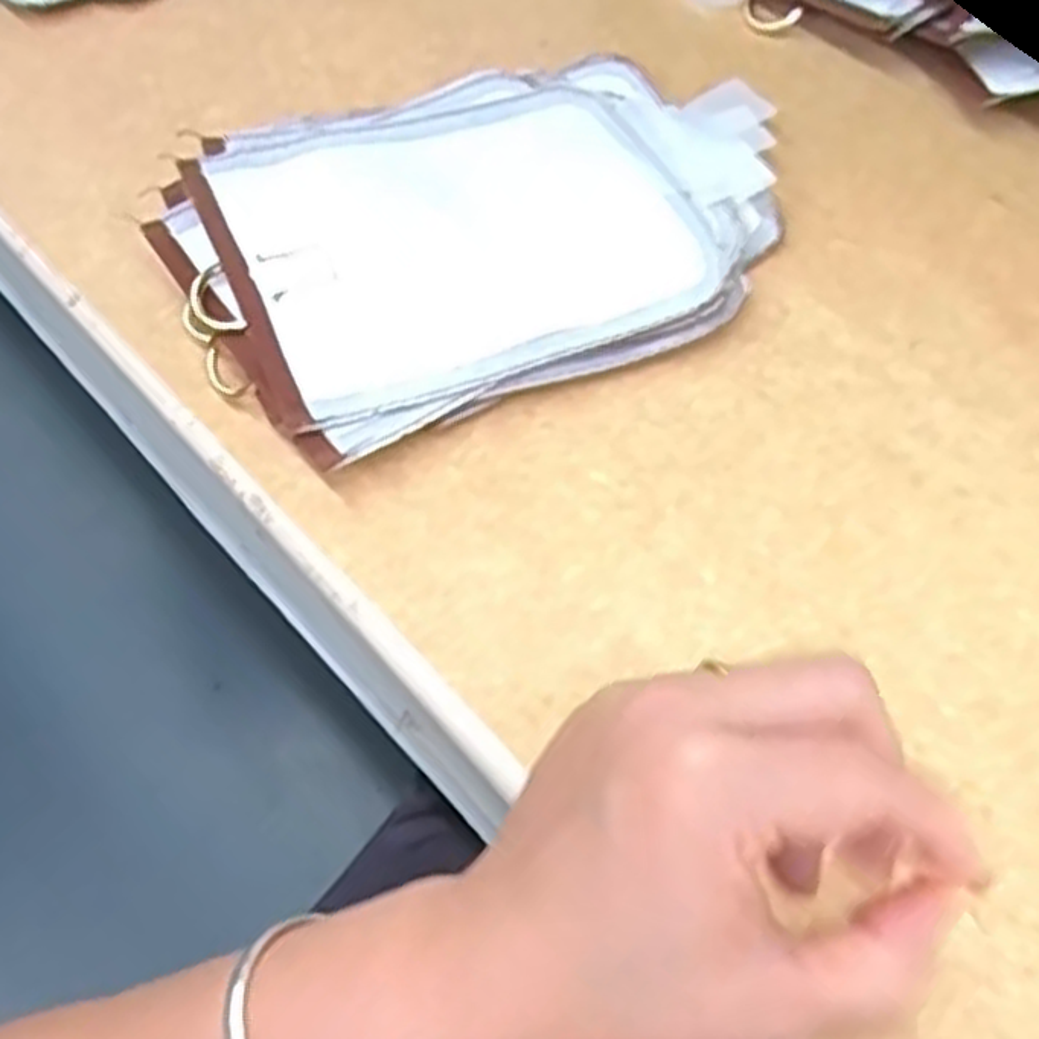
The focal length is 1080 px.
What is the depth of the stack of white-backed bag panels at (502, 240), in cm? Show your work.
Opposite edges: (181, 317), (775, 110)
Physical size ~ 25.0 cm
Apparent size = sqrt((775 - 181)**2 + (317 - 110)**2) = 629 px
Distance = focal length * physical size / apparent size = 1080 * 25.0 / 629 = 42.9 cm
